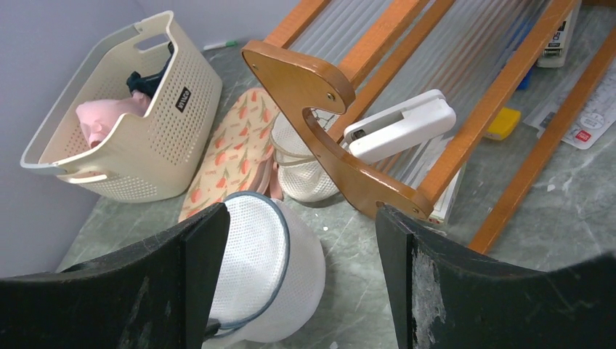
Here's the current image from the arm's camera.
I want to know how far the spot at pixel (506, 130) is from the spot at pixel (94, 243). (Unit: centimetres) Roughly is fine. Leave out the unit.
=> 82
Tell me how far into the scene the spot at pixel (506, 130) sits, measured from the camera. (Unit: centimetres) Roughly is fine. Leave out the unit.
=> 42
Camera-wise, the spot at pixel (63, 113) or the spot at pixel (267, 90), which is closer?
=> spot at pixel (267, 90)
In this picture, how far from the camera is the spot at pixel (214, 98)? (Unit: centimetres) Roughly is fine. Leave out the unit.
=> 74
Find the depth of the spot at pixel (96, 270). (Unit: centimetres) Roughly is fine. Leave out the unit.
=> 7
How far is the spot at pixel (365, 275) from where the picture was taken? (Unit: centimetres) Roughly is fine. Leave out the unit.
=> 43
